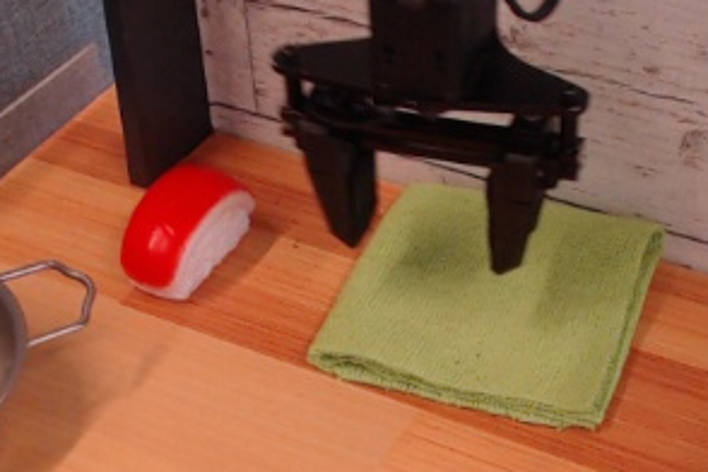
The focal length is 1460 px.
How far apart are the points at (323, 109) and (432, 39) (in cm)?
5.3
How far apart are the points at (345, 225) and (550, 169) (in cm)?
7.6
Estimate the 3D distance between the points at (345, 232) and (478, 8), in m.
0.092
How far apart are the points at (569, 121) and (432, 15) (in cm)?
5.5
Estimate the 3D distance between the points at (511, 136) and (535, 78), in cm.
2.0
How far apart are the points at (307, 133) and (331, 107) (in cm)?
1.2
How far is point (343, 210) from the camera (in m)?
0.493
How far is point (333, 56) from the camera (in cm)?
46.5
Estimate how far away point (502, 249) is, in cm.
48.4
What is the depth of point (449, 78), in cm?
44.2
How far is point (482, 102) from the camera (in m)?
0.447
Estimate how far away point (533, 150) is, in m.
0.454
